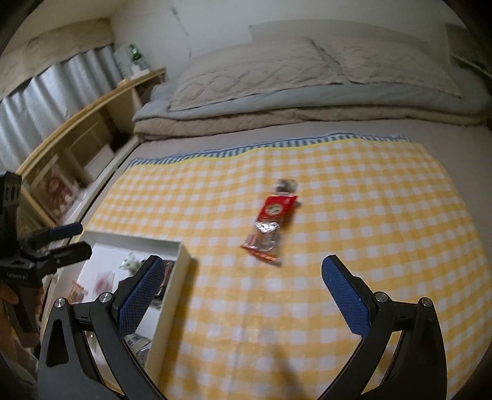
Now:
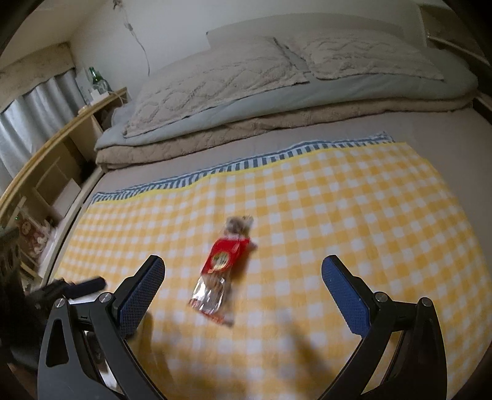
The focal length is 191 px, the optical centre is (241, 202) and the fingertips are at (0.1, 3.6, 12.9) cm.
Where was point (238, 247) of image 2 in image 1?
[289, 201]
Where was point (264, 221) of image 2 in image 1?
[306, 186]
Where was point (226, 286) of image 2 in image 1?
[278, 232]
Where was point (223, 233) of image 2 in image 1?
[274, 191]
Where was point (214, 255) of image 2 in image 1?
[268, 206]
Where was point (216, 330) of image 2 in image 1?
[266, 271]
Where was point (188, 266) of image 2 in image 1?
[239, 217]
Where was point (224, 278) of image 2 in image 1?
[278, 224]
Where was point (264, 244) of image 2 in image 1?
[307, 203]
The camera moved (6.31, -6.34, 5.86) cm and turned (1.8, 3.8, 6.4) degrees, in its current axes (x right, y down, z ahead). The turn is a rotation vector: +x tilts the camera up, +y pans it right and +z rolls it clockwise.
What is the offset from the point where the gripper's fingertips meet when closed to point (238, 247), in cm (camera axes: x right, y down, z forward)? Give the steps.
Same point in image 1: (289, 201)
Lens distortion: small
With the camera's turn undone = (289, 201) rotated by (-1.8, -3.8, -6.4) degrees = (276, 202)
Shift in y = 202 − 247 = -45 px
Pixels from centre = 202 − 202 = 0 px
Depth = (focal length × move down − pixels from centre × move ahead) ÷ shift = (191 × (-6.34) − 0 × 5.86) ÷ (-45) = (-1210.94 − 0) ÷ (-45) = -1210.94 ÷ (-45) = 26.9 cm
Right of the camera = (x − centre x) × depth ÷ focal length = (238 − 241) × 26.9 ÷ 191 = -0.4 cm
Down from the camera = (y − centre y) × depth ÷ focal length = (247 − 202) × 26.9 ÷ 191 = 6.3 cm
From the fingertips = (right, down, depth) − fingertips = (-0.4, 6.3, 26.9) − (0.1, 3.6, 12.9) = (-0.5, 2.7, 14.0) cm
Would the fingertips close on that exact spot? no
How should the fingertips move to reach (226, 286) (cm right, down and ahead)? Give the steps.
Same point in image 1: (278, 232)
Lens distortion: too large to triangulate
Estimated depth ≈ 24.1 cm
Right of the camera ≈ -2.1 cm
Down from the camera ≈ 11.4 cm
From the fingertips = (right, down, depth) − fingertips = (-2.1, 11.4, 24.1) − (0.1, 3.6, 12.9) = (-2.2, 7.8, 11.2) cm
Would the fingertips close on that exact spot? no
